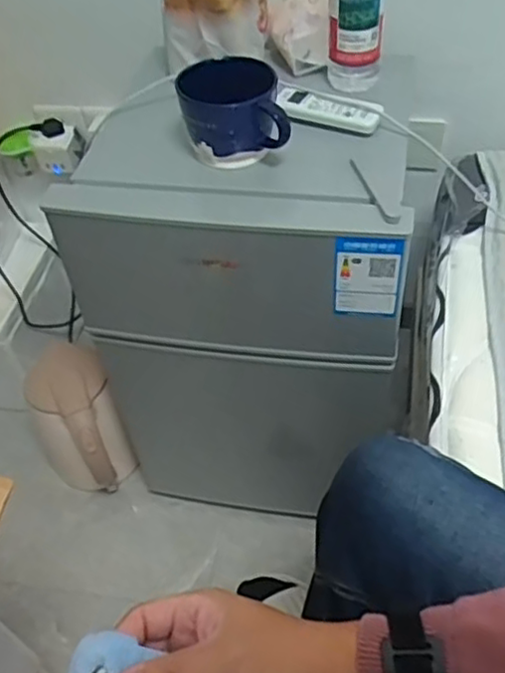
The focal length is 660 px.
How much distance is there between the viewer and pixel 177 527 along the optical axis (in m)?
1.120

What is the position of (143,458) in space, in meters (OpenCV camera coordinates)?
(-0.182, 0.205, 1.132)

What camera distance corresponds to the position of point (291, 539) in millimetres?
1066

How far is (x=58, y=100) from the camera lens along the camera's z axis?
1.117 meters

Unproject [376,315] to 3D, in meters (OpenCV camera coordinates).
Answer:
(0.133, -0.022, 0.707)

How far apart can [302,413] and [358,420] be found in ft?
0.317

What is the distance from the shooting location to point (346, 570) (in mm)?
523

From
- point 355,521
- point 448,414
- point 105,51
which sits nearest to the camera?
point 355,521

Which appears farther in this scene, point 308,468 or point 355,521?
point 308,468

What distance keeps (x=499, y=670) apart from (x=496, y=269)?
1.639 ft

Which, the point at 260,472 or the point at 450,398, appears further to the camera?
the point at 260,472

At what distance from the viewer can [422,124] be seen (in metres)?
1.011

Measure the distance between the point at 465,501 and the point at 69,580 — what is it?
77.3 cm

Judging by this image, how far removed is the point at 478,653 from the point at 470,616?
0.077 feet

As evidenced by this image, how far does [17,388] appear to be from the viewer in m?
1.231

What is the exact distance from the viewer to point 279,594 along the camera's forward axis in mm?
994

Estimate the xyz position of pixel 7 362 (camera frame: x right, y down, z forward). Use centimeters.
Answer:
(-42.9, 4.5, 118.4)

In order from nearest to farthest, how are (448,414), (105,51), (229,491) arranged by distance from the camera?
(448,414) < (105,51) < (229,491)

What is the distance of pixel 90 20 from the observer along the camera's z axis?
102.4 centimetres

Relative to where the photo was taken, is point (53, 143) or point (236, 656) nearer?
point (236, 656)

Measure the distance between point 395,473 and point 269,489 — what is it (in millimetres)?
689

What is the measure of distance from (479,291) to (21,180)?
2.747 ft

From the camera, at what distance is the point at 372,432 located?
1.146m
